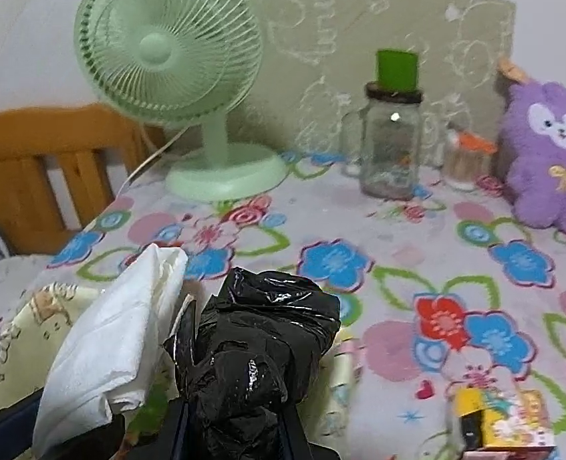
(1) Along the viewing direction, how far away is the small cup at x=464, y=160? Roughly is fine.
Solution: 21 inches.
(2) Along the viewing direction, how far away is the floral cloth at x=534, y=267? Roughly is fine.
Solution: 16 inches.
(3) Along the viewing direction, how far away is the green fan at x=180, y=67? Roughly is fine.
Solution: 16 inches.
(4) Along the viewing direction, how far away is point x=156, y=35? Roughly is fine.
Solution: 15 inches.
